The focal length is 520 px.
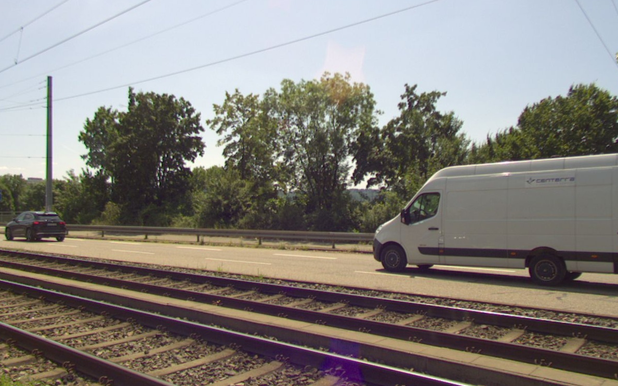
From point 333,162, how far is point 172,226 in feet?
37.0

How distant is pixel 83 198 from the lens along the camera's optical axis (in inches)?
1639

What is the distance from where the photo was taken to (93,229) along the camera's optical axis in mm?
38352

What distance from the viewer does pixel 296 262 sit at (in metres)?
17.1

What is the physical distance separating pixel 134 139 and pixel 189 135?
403 cm

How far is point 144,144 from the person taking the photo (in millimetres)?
35694

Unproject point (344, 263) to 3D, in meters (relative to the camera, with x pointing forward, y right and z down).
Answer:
(16.89, 1.13, 2.22)

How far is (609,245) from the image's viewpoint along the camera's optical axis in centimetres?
1059

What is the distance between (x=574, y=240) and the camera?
10994 mm

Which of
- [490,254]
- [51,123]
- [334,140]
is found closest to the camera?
[490,254]

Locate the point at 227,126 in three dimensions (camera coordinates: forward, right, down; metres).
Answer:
(37.67, -6.02, -4.73)

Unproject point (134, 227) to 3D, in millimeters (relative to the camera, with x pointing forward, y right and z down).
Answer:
(35340, -12103, 2353)

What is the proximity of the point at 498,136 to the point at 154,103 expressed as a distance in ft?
86.9

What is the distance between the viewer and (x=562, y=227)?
11.1 metres

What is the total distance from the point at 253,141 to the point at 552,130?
73.2 feet

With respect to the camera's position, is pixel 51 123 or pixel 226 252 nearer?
pixel 226 252

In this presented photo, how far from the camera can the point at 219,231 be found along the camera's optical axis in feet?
100

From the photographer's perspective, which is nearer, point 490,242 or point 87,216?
point 490,242

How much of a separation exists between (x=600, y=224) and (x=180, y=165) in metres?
31.3

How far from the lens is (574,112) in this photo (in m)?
39.1

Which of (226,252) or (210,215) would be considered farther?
(210,215)

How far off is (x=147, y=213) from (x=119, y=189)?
3.98 metres

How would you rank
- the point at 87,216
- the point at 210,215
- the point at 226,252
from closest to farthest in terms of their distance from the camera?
the point at 226,252 < the point at 210,215 < the point at 87,216
